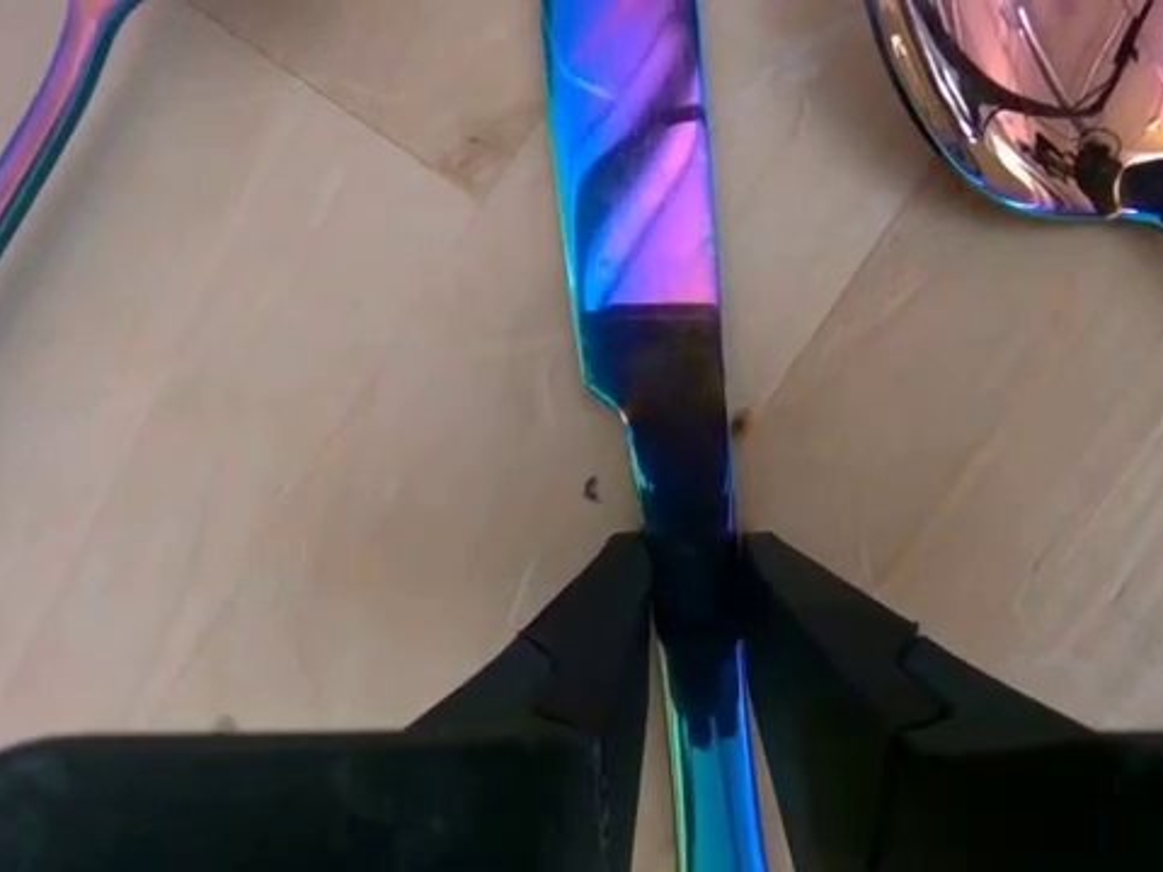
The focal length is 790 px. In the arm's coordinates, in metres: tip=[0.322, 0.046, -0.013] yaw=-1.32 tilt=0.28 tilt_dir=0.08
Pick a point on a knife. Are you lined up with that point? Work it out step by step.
Knife: pixel (621, 44)
Spot straight below the gripper: (696, 578)
Error right in the image ≈ -0.010 m
Error up in the image ≈ 0.071 m
Image right, in the arm's axes = (cos(yaw), sin(yaw)) = (cos(-1.32), sin(-1.32)) = (0.248, -0.969)
Image up, in the arm's axes = (-sin(yaw), cos(yaw)) = (0.969, 0.248)
Move = error right × image right + error up × image up = -0.010 × (0.248, -0.969) + 0.071 × (0.969, 0.248) = (0.066, 0.027) m
Target = tip + move = (0.322, 0.046) + (0.066, 0.027) = (0.388, 0.073) m
Distance to move = √(0.066² + 0.027²) = 0.071 m
Lined up (within 0.02 m)? 0.071 ≥ 0.02, so no
